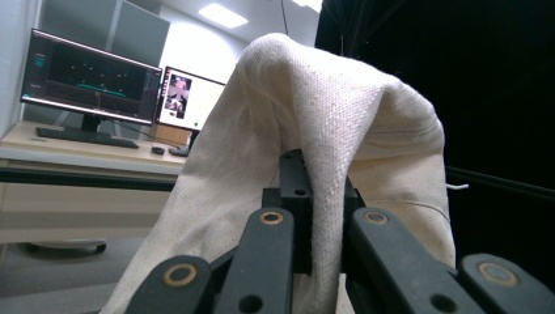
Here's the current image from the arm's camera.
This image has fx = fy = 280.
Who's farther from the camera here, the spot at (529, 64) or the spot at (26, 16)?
the spot at (26, 16)
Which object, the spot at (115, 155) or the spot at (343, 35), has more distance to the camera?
the spot at (343, 35)
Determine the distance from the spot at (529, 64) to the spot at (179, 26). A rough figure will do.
3.7 meters
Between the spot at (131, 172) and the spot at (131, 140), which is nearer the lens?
the spot at (131, 172)
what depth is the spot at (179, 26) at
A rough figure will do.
3.7 meters
